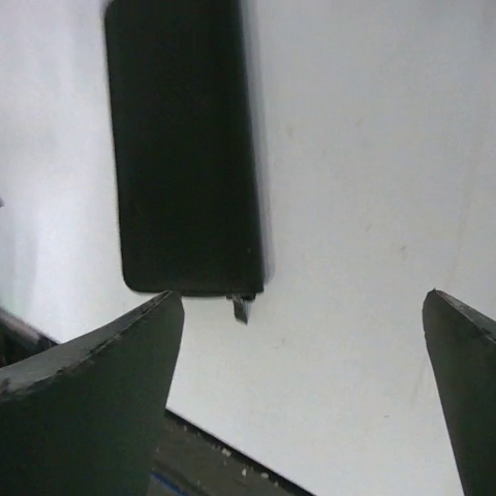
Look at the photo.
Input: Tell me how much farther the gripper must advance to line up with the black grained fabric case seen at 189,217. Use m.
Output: 0.147m.
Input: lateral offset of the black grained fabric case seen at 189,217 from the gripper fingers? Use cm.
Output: 8.5cm left.
